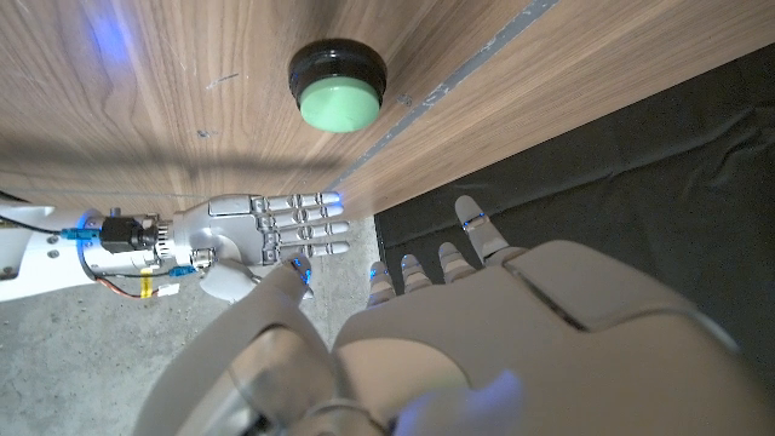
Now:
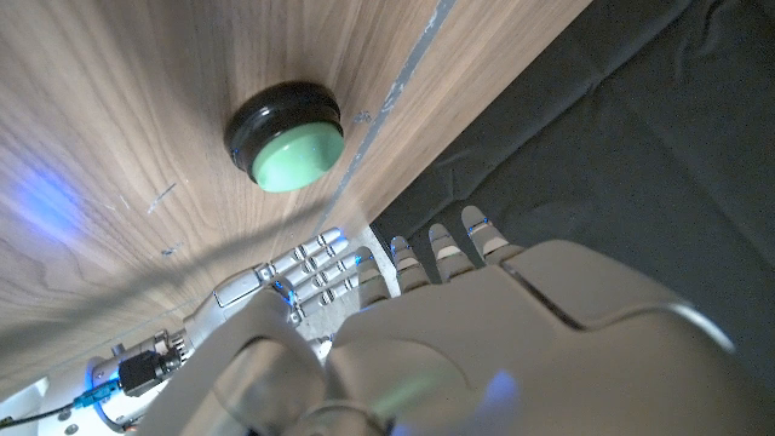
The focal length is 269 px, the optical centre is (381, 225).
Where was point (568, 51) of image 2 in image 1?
[602, 134]
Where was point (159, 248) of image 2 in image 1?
[197, 126]
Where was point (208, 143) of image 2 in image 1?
[277, 53]
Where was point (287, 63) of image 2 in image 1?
[361, 24]
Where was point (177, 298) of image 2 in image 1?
[187, 187]
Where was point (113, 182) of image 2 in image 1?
[195, 45]
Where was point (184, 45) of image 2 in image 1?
out of view
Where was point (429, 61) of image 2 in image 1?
[477, 79]
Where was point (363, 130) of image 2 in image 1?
[401, 113]
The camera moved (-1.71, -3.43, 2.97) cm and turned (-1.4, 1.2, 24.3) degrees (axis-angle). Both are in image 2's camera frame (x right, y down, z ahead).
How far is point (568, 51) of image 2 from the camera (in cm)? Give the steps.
In image 1: (602, 134)
Lens distortion: small, but non-square pixels can throw off triangulation
Depth by eye ≈ 34.7 cm
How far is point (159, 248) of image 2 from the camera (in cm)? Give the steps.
In image 1: (197, 126)
Lens distortion: small, but non-square pixels can throw off triangulation
Depth by eye ≈ 26.2 cm
